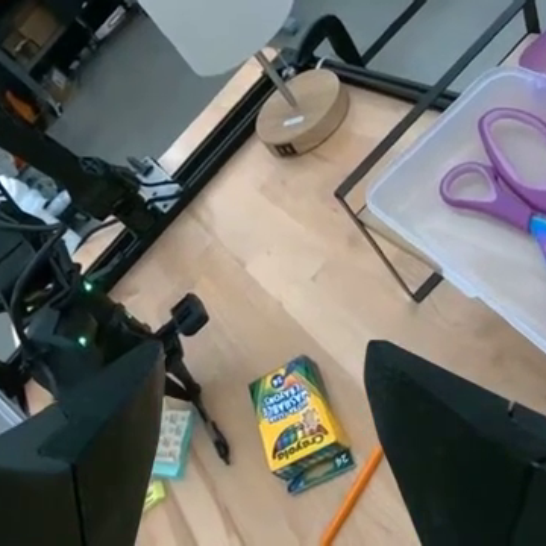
sideways + vertical offset from gripper axis to the orange pencil
Give it in m. Use signs: + is left and down. -> -0.111, 0.280
Moving forward 0.3 m along where it's aimed, does the hand stay short of the orange pencil? Answer yes or no. -> no
Relative to the gripper, how far over to the left or right is the purple-handled scissors in m? Use signs: + is left. -> -0.180
How far must the jaws travel forward to reach the level of the purple-handled scissors in m? -> 0.208
